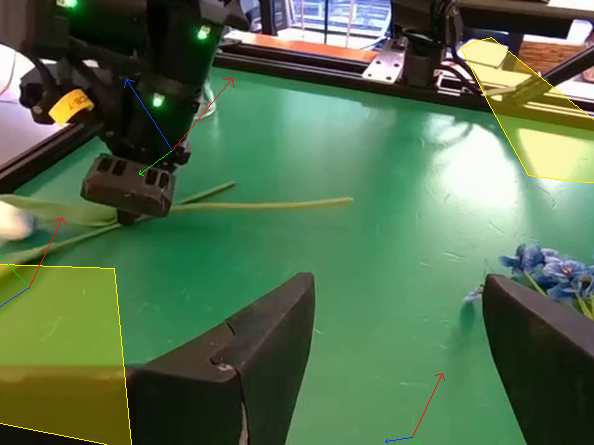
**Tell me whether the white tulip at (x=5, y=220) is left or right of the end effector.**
Left for the white tulip at (x=5, y=220).

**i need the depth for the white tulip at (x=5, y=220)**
The white tulip at (x=5, y=220) sits about 33.5 centimeters away.

